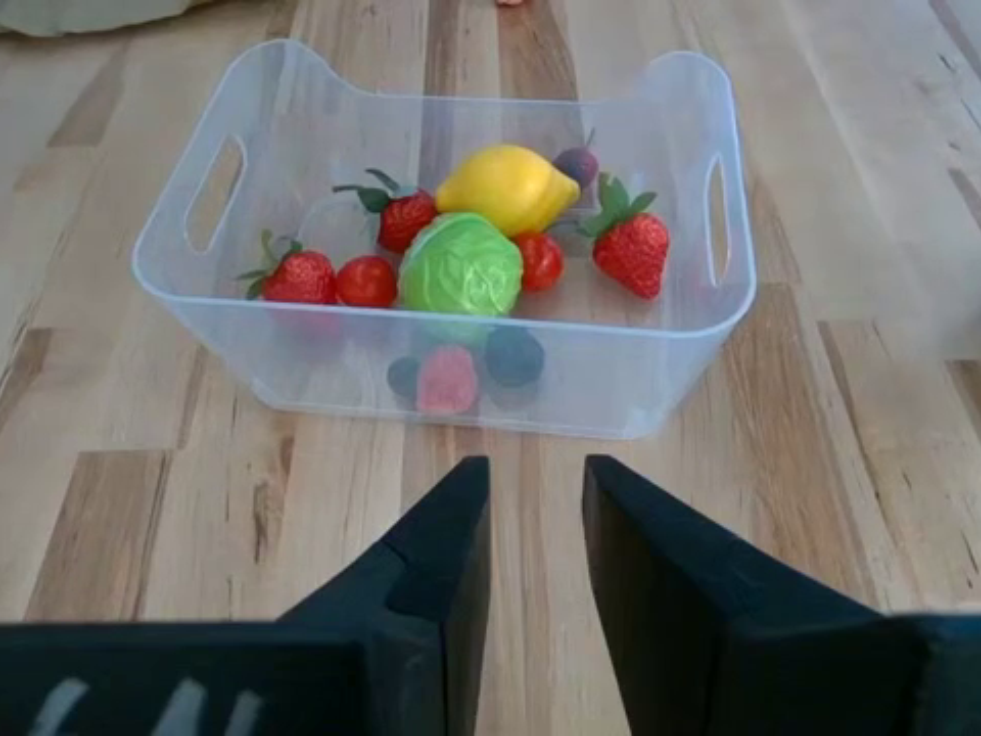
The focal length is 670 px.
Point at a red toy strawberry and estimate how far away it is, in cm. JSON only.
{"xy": [630, 234], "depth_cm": 28.6}
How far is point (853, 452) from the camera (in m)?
0.255
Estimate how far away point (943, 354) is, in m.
0.277
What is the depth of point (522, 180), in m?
0.282
